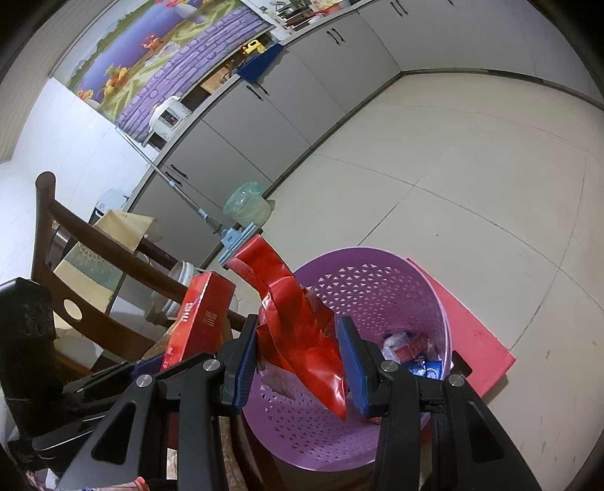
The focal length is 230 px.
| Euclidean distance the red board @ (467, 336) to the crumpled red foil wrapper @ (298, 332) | 34.7 cm |
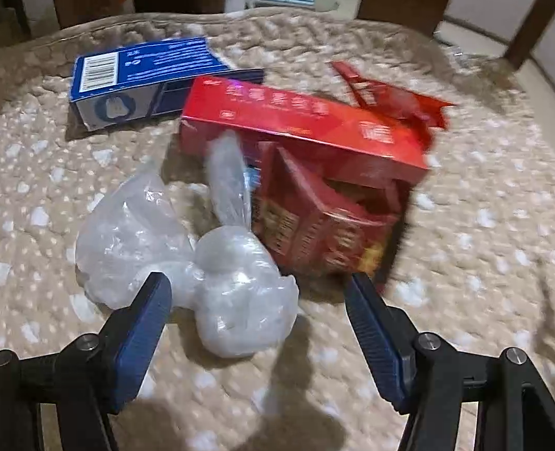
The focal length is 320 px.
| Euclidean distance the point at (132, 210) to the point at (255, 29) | 18.2 cm |
